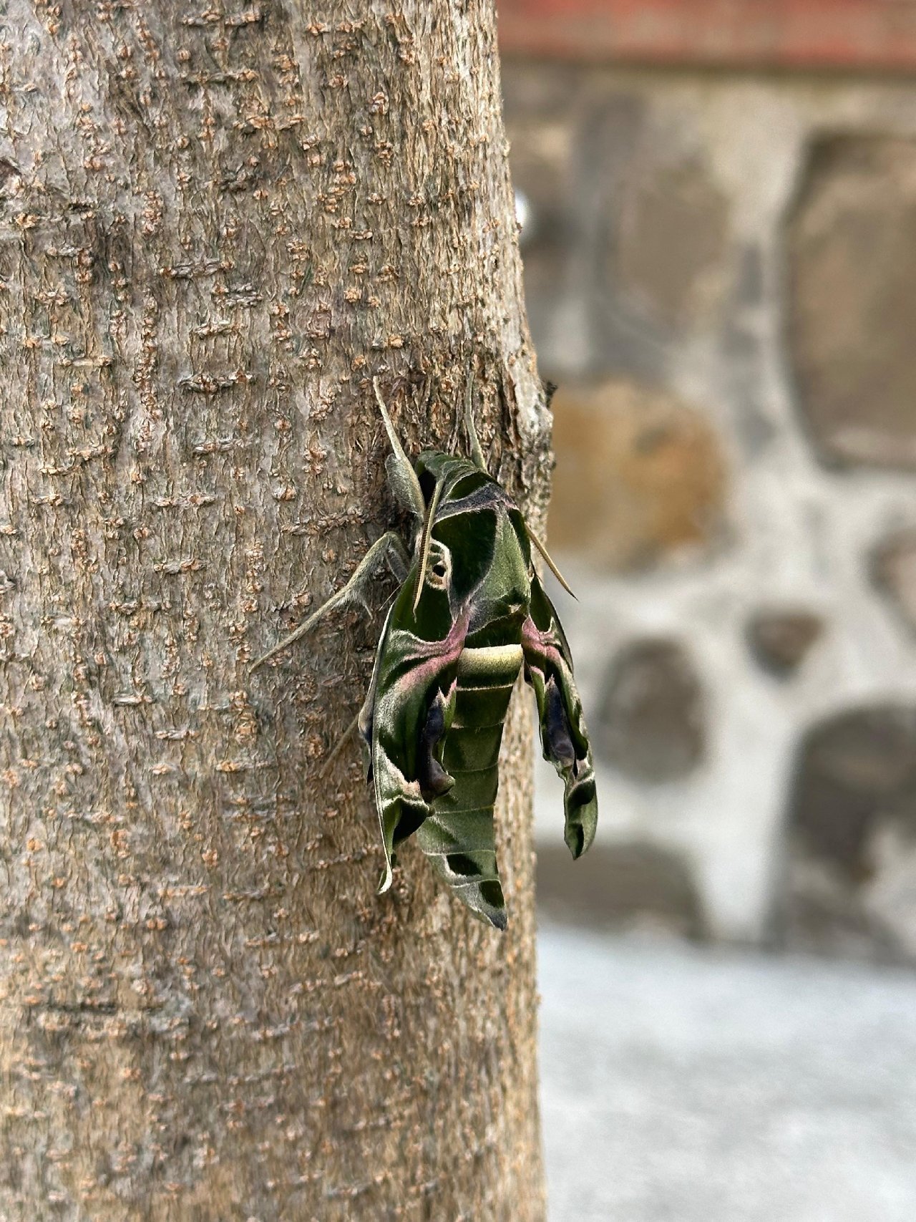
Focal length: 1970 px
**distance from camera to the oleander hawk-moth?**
8.8 inches.

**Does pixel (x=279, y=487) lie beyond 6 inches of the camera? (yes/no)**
Yes.

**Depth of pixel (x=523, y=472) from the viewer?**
9.5 inches.

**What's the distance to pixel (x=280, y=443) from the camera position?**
8.9 inches.

